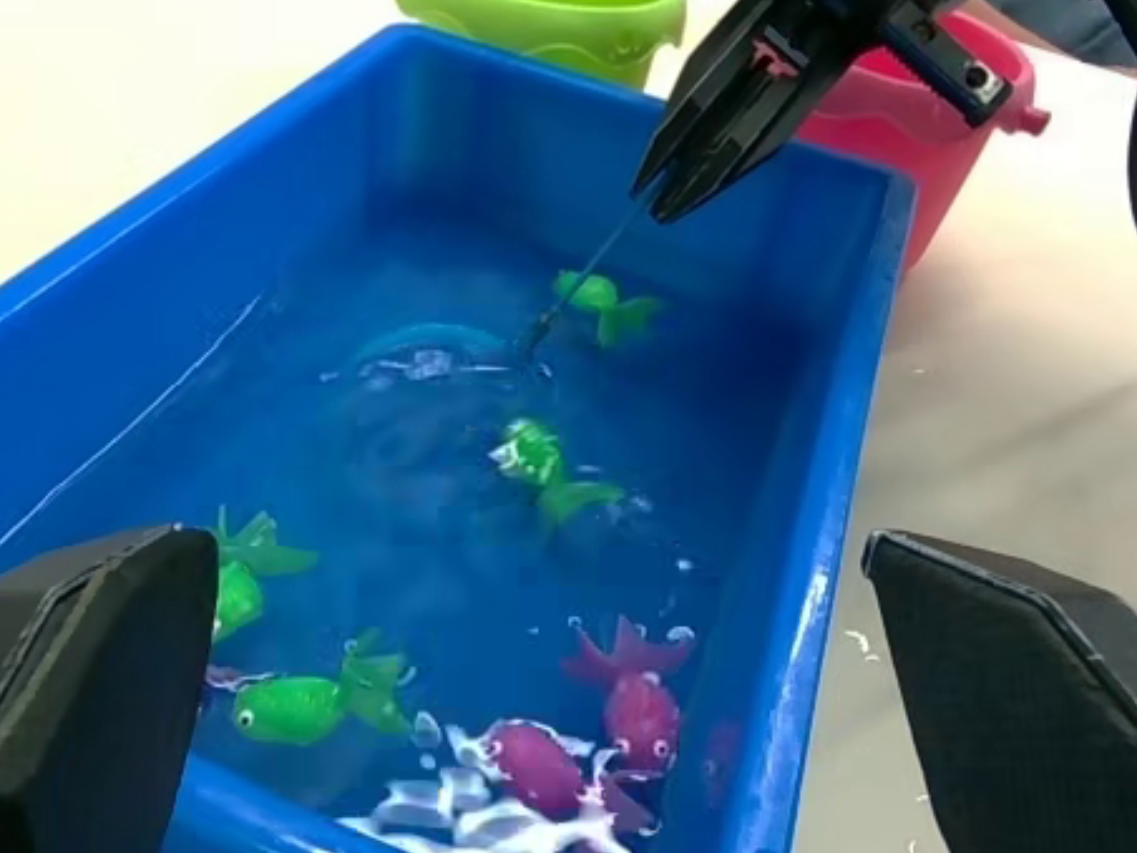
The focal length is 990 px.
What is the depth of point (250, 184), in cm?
29.0
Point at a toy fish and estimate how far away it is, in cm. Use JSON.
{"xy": [280, 708], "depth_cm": 21.6}
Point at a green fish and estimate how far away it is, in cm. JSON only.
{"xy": [622, 318], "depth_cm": 35.6}
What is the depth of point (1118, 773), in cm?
6.4
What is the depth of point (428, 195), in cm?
39.4
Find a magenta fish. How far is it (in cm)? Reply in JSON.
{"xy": [645, 713], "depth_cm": 22.9}
